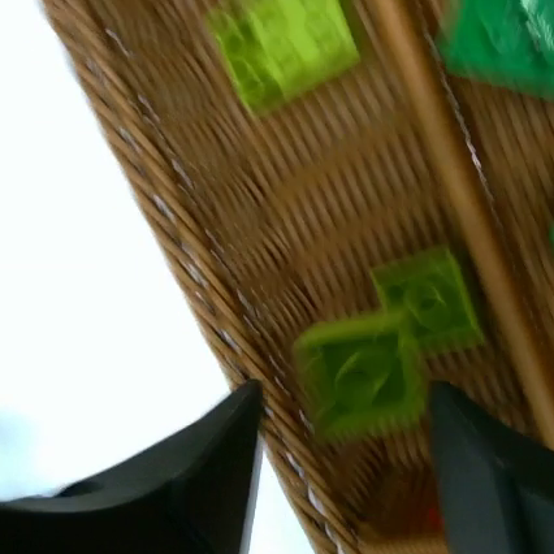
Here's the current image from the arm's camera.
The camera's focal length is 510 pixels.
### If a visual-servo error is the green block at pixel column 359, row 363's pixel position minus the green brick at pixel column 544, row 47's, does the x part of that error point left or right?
left

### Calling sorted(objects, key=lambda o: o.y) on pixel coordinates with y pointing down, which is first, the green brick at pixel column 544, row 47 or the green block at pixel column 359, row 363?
the green brick

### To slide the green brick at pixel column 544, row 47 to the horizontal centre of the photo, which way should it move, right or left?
left

